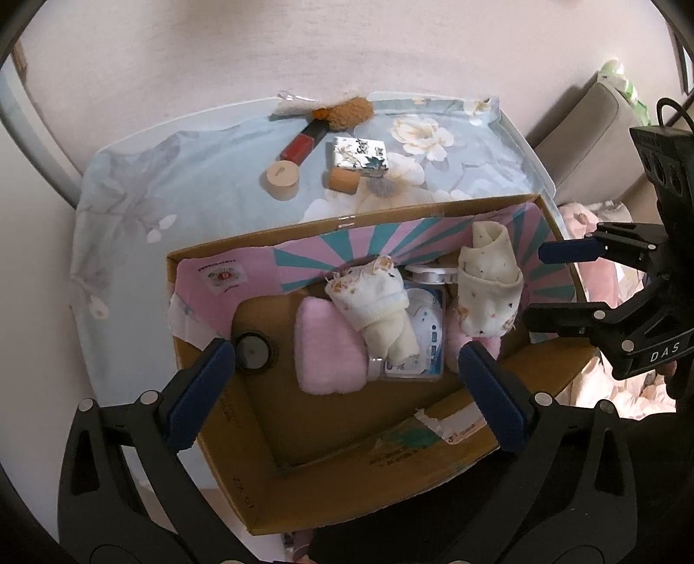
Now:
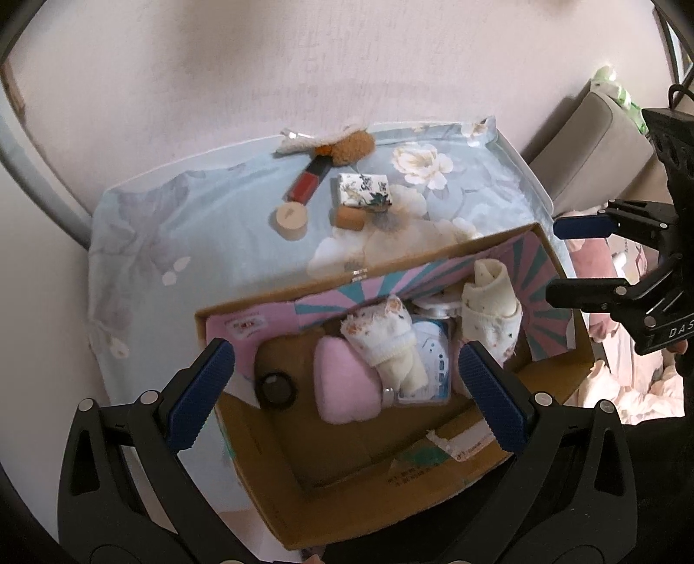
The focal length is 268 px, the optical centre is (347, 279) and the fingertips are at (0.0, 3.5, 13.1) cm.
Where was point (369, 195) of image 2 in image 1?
[365, 158]
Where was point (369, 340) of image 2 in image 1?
[355, 300]
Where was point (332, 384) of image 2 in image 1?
[314, 350]
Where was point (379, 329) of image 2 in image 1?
[367, 288]
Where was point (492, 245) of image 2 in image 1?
[492, 209]
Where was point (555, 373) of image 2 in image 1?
[555, 356]
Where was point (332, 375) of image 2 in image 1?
[314, 340]
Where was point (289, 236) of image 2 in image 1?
[279, 195]
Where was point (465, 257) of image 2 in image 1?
[463, 218]
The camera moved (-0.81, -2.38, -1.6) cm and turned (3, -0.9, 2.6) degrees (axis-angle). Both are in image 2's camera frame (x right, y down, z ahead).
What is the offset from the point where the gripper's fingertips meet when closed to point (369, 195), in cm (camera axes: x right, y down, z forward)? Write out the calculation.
Same point in image 1: (365, 158)
Lens distortion: too large to triangulate
Depth: about 30.8 cm
Right of the camera: about 2.7 cm
Down from the camera: about -10.0 cm
Offset = (right, down, depth) - fingertips = (2.7, -10.0, 30.8) - (0.0, 3.5, 13.1) = (2.7, -13.5, 17.7) cm
Between the fingers? no
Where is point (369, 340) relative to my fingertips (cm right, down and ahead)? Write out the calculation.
Same point in image 1: (355, 300)
Lens distortion: small
Corrected for the turn = (355, 300) rotated by (-3, 0.9, -2.6) degrees = (361, 314)
Shift in y = 314 - 340 = -26 px
Pixels from centre = 314 - 279 = 35 px
Depth = (focal length * move down - pixels from centre * move ahead) / shift = (268 * (-2.38) - 35 * (-1.6)) / (-26) = (-637.84 - (-56)) / (-26) = -581.84 / (-26) = 22.4 cm
Right of the camera: about 1.9 cm
Down from the camera: about 5.3 cm
Offset = (right, down, depth) - fingertips = (1.9, 5.3, 22.4) - (0.0, 3.5, 13.1) = (1.9, 1.8, 9.3) cm
Between the fingers? no
